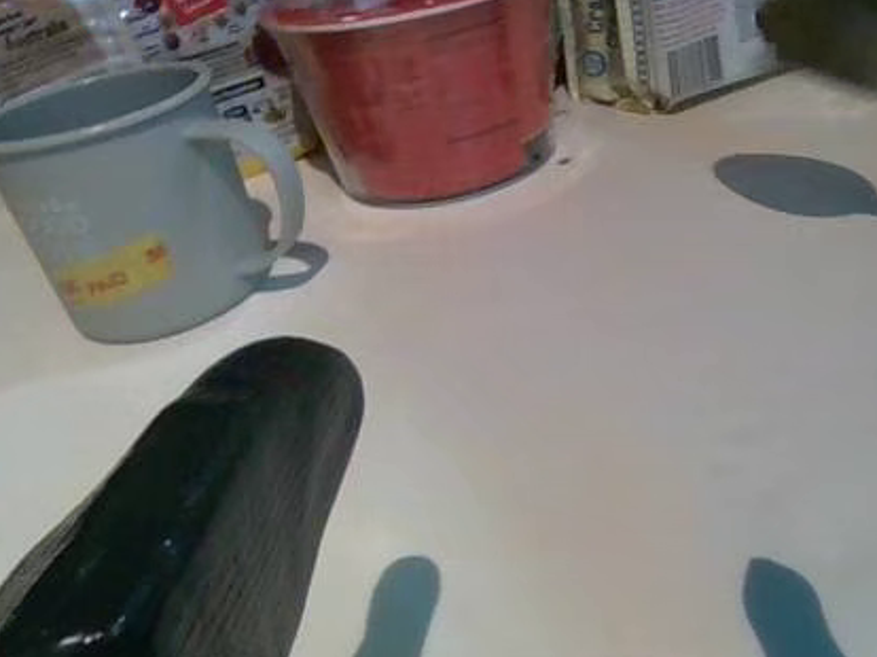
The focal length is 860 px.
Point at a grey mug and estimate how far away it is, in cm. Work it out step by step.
Position in the image: (113, 166)
Opposite edges: (34, 253), (257, 127)
Span in the image = √((257 − 34)² + (253 − 127)²) = 256 px
True span ≈ 9.0 cm
Depth = focal length × true span / span in the image = 860 × 9.0 / 256 = 30.2 cm
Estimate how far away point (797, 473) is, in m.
0.204
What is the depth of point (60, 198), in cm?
27.6
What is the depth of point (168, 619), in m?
0.061
